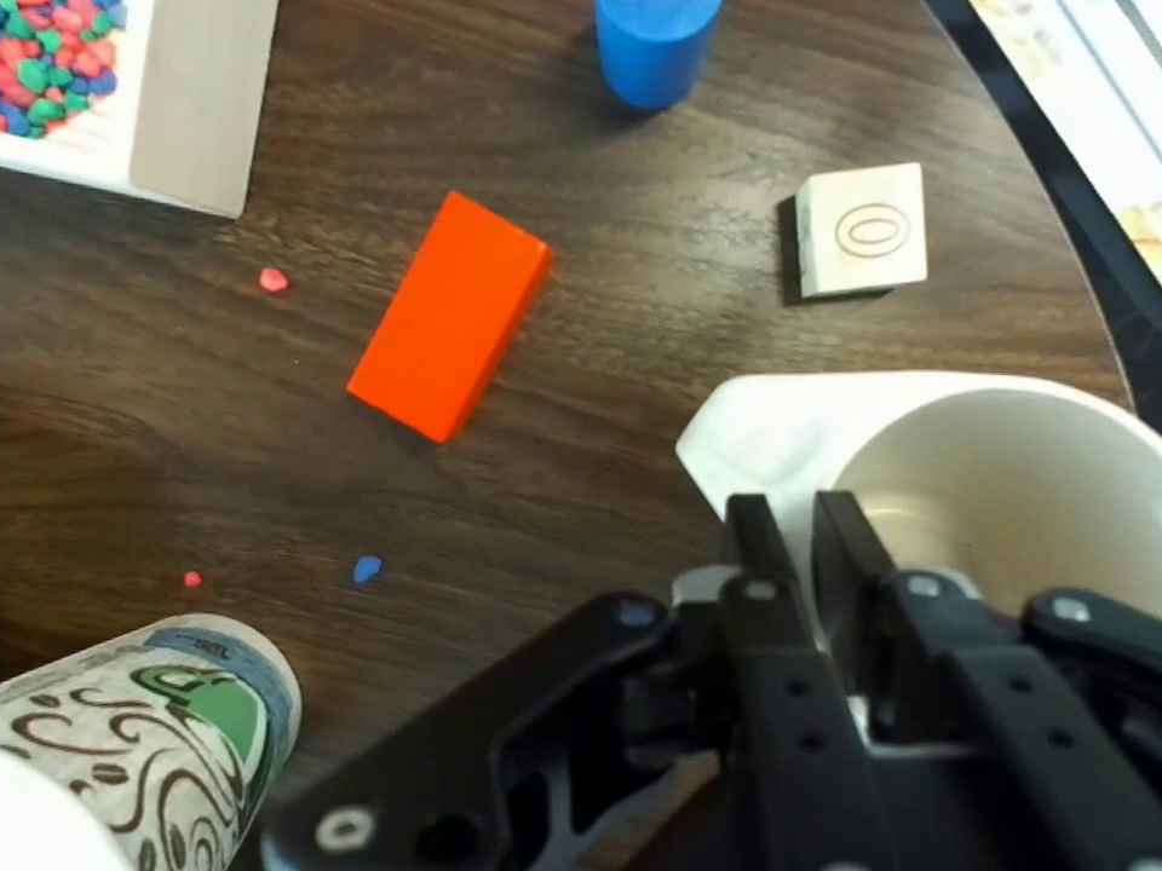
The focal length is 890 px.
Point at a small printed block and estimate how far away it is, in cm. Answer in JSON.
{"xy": [857, 203], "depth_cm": 23.0}
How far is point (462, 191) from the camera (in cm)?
25.6
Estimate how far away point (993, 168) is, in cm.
25.7
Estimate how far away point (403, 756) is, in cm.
9.2
